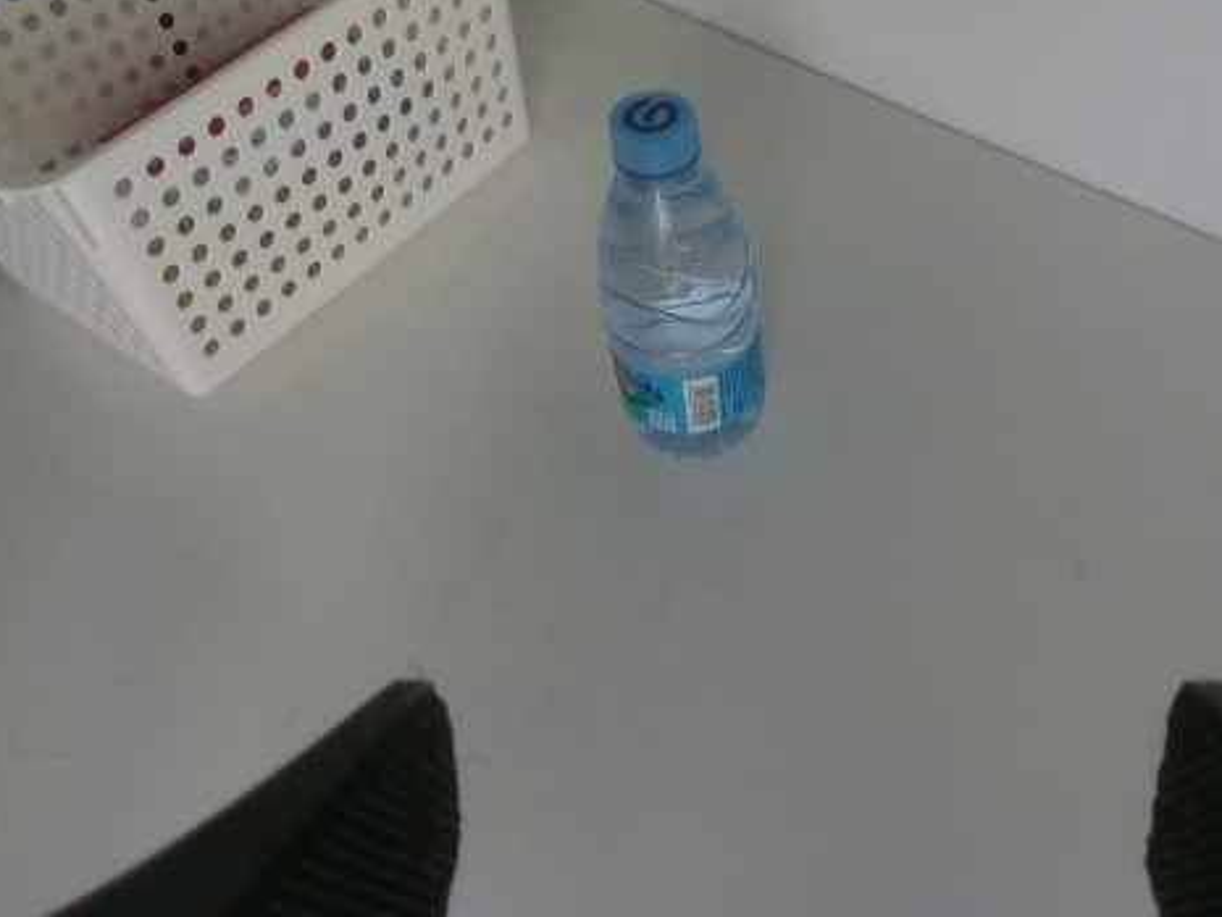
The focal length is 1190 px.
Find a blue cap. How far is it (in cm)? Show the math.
Pixel: (653, 116)
Endpoints: (611, 134), (700, 134)
Span in pixels = 700 - 611 = 89 px
Physical span: about 3.1 cm
Depth = focal length * physical span / span in pixels = 1190 * 3.1 / 89 = 41.4 cm
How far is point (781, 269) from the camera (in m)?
0.611
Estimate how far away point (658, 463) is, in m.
0.537
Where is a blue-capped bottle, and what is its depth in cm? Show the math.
Pixel: (676, 264)
Endpoints: (601, 282), (752, 262)
Span in pixels = sqrt((752 - 601)^2 + (282 - 262)^2) = 152 px
Physical span: about 5.9 cm
Depth = focal length * physical span / span in pixels = 1190 * 5.9 / 152 = 46.2 cm
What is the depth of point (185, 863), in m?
0.081
